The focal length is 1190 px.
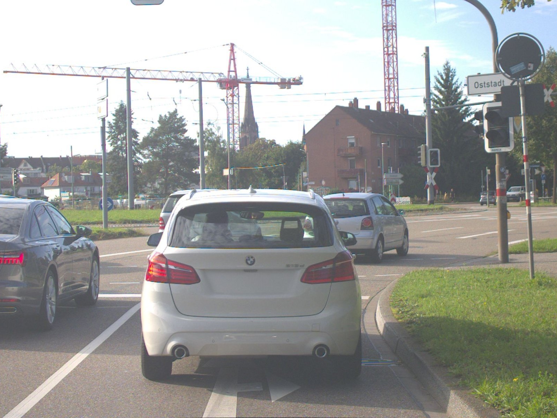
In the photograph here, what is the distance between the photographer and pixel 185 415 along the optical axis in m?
8.30

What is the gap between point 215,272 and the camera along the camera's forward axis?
8.90 metres

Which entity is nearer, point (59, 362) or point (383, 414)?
point (383, 414)

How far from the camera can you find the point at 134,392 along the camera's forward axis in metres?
9.21

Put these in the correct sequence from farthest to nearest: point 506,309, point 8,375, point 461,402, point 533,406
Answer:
point 506,309
point 8,375
point 461,402
point 533,406

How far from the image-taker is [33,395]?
30.1 feet

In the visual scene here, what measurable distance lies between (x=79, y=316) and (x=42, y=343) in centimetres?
258

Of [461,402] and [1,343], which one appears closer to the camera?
[461,402]

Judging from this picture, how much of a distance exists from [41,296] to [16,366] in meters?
1.61

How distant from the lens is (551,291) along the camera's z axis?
51.1ft

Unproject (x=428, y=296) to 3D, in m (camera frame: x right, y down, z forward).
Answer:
(1.86, 1.07, 14.78)

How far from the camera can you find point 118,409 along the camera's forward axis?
8.65 meters

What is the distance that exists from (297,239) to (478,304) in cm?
501

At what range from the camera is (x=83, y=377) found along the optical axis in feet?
32.6

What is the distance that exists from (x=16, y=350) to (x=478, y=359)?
4717 millimetres

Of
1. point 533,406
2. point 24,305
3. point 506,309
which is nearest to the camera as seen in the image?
point 533,406

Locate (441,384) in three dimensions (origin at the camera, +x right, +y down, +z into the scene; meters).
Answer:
(1.23, 1.31, 9.01)

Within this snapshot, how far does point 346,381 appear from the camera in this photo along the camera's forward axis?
9.36 meters

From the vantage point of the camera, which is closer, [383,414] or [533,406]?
[533,406]

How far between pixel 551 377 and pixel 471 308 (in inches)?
197

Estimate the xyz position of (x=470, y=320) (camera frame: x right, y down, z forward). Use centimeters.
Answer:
(195, 112, 1215)

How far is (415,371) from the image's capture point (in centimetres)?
1048

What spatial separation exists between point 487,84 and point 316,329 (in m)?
15.6
